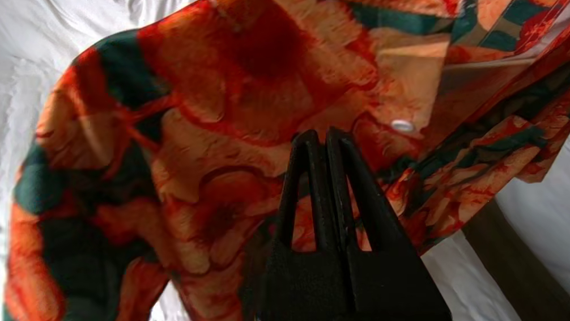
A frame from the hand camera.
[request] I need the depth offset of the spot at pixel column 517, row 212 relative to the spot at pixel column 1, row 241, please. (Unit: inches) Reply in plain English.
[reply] By about 22.3 inches.
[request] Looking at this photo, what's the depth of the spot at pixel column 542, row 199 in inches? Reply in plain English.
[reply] 45.5 inches from the camera.
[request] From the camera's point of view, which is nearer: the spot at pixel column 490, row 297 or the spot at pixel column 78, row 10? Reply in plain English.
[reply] The spot at pixel column 490, row 297, I think.
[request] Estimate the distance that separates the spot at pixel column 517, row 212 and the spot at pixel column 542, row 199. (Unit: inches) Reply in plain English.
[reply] That's roughly 4.3 inches.
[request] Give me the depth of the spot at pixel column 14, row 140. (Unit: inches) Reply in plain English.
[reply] The spot at pixel column 14, row 140 sits about 32.6 inches away.
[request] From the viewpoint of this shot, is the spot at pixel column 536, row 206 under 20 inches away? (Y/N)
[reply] N
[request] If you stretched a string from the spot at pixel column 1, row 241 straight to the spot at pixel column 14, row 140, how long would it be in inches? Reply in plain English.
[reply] 10.2 inches or so.
